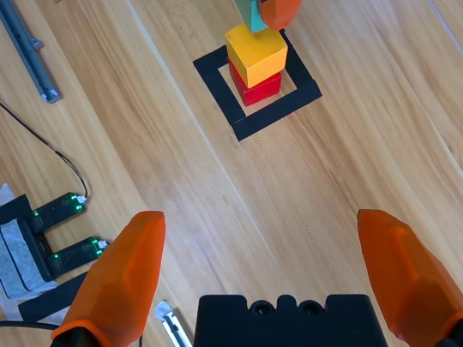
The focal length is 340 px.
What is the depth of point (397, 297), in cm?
11.3
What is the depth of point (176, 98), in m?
0.361
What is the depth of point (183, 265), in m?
0.352
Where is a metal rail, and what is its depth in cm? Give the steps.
Position in the image: (22, 44)
Edge pixels: (16, 48), (35, 38)
Span in pixels = √((35 - 16)² + (48 - 38)²) = 21 px
Physical span ≈ 2.2 cm
Distance = focal length · physical span / span in pixels = 340 · 2.2 / 21 = 35.6 cm
